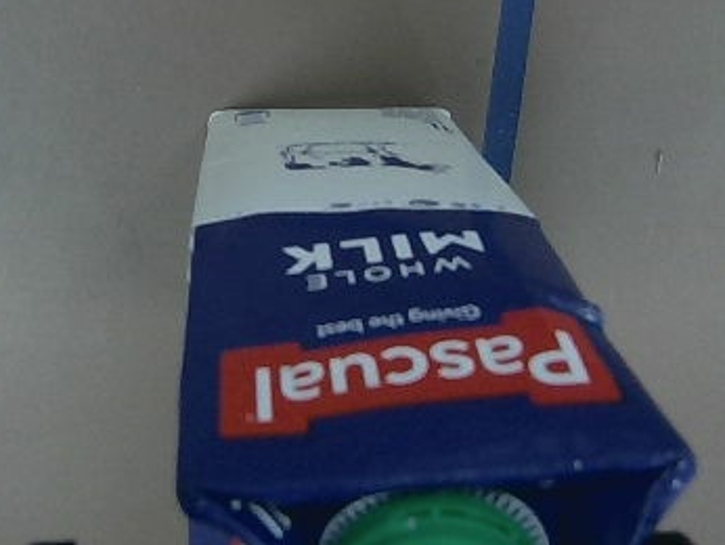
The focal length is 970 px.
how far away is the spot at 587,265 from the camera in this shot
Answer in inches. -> Around 12.9 in.
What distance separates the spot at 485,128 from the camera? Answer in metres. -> It's 0.307 m away.
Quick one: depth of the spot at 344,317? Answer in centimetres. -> It's 16.1 cm away.
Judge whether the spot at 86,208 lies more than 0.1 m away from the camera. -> yes
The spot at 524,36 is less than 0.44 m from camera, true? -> yes
